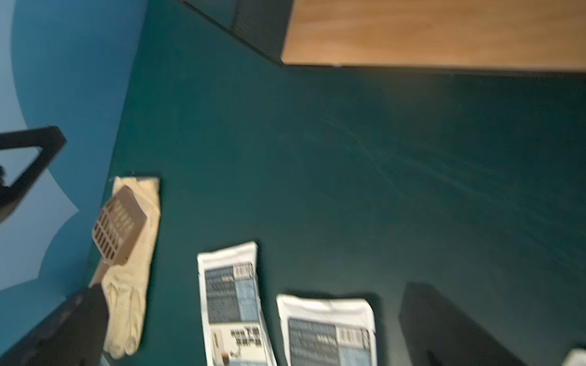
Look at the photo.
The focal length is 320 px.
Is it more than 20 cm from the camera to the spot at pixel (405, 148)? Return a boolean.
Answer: true
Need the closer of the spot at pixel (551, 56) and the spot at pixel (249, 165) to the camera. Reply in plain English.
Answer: Of the two, the spot at pixel (551, 56) and the spot at pixel (249, 165), the one nearest the camera is the spot at pixel (551, 56).
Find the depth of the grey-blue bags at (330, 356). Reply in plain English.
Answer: The grey-blue bags at (330, 356) appears at a camera distance of 30.7 cm.
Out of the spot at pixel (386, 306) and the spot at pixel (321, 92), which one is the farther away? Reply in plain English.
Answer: Of the two, the spot at pixel (386, 306) and the spot at pixel (321, 92), the farther is the spot at pixel (321, 92).
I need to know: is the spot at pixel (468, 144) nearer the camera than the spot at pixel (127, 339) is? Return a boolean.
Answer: true
